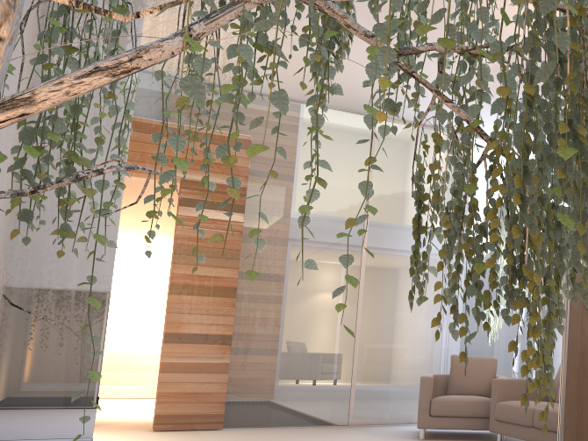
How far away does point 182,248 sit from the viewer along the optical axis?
10.9 feet

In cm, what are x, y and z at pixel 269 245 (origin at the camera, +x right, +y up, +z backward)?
(-10, -11, -340)

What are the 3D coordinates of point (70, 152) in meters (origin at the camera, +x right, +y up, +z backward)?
(-0.46, 0.14, -1.86)

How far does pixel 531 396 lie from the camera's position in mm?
3545

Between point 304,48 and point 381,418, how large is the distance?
5.63 ft

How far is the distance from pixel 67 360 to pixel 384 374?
1.23 metres

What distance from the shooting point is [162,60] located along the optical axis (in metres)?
1.10

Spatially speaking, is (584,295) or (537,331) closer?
(584,295)

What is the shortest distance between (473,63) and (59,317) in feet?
7.01

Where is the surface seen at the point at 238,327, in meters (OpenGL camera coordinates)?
(-0.22, -0.45, -3.33)

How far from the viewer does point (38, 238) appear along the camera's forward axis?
3238mm

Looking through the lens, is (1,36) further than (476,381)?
No

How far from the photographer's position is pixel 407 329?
347cm

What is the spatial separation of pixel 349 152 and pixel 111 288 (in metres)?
1.11

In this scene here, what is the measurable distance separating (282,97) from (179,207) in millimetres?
2661

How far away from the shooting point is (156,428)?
321cm

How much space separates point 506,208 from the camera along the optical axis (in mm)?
1500

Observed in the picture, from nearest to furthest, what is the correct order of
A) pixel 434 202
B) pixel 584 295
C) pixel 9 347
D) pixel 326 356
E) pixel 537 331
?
pixel 584 295
pixel 537 331
pixel 434 202
pixel 9 347
pixel 326 356

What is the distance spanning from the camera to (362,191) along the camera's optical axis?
1.54 m

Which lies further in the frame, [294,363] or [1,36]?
[294,363]

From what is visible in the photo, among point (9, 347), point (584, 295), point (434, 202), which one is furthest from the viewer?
point (9, 347)

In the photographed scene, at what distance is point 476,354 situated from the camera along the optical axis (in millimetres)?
3518

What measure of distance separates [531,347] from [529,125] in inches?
18.9
